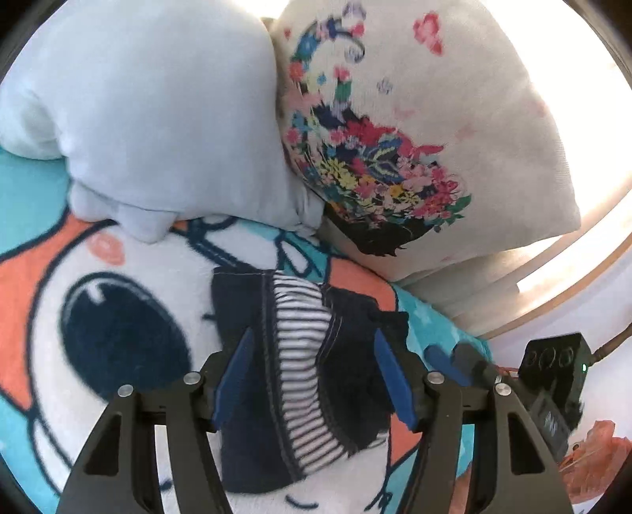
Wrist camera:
Query: camera distance: the spot at pixel <151, 285> less than the cartoon blanket at <118, 316>?
Result: no
Query: Report the depth value at the pale blue-white pillow at <157, 110>. Use centimetres. Write numbers in words.
Result: ten centimetres
Query: How do the spot at pixel <430, 141> and the spot at pixel <398, 68> compare, which is closer to the camera?
Result: the spot at pixel <398, 68>
Query: What's the distance between the spot at pixel <476, 220> and the cartoon blanket at <118, 316>? Use centimetres. Write numbers in words.
Result: twenty-nine centimetres
Query: How far is the spot at pixel <185, 210> from me, looking through this camera? Use centimetres. Write numbers in words.
Result: seventeen centimetres
Query: Tell me the distance from the viewpoint to the floral-print pillow at <415, 118>. Use centimetres. Write numbers in words.
Result: twelve centimetres
